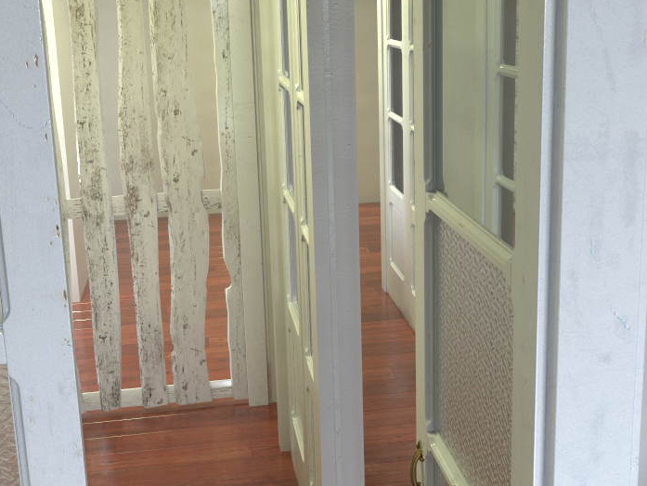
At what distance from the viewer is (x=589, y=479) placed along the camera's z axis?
3.26ft

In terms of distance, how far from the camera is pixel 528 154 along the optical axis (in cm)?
93

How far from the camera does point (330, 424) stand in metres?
2.28

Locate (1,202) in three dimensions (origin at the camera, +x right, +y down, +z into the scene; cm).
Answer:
(-32, -4, 80)

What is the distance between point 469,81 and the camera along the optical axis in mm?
1145

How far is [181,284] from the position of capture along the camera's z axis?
3.85 m

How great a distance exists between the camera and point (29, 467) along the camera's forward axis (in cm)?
89

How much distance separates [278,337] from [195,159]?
886mm

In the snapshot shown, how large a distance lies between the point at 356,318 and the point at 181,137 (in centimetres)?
174

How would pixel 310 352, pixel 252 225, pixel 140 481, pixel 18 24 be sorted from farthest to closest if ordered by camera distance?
1. pixel 252 225
2. pixel 140 481
3. pixel 310 352
4. pixel 18 24

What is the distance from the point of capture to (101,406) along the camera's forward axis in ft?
13.0

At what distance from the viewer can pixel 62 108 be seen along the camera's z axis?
5042 mm

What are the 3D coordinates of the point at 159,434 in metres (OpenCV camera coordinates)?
(-0.75, 0.86, 3.81)

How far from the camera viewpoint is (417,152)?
1385 mm

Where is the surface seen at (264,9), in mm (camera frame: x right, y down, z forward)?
(-228, -895, 3088)

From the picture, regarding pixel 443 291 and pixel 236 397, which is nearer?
pixel 443 291

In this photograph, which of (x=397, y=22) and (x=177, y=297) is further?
(x=397, y=22)

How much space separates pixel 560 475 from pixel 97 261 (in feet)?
10.0

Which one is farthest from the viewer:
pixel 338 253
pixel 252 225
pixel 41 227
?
pixel 252 225

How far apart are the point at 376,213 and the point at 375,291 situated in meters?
1.90

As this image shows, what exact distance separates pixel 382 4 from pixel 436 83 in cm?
376

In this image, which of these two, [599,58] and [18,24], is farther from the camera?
[599,58]

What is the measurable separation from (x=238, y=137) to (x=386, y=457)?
1.52 m
